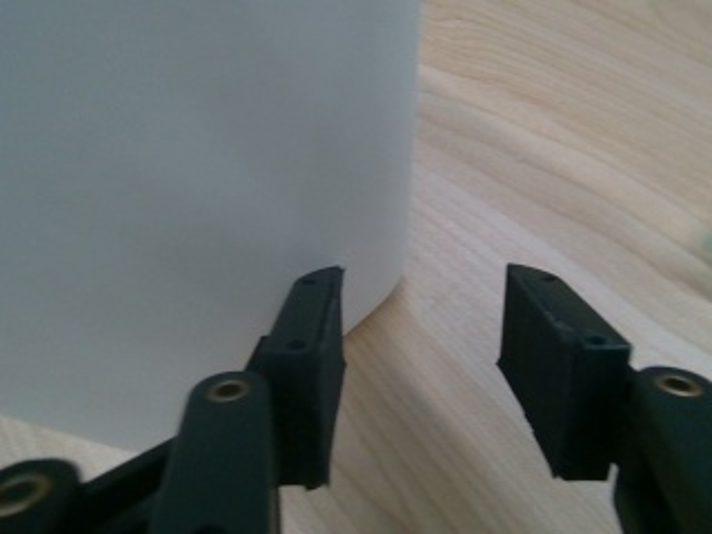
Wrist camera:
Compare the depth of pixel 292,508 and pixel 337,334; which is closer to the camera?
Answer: pixel 337,334
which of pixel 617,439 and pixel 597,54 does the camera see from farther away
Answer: pixel 597,54
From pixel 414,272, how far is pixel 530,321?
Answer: about 7 cm
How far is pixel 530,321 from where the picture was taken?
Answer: about 9 cm
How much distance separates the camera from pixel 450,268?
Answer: about 16 cm
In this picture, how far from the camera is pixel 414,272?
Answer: about 16 cm
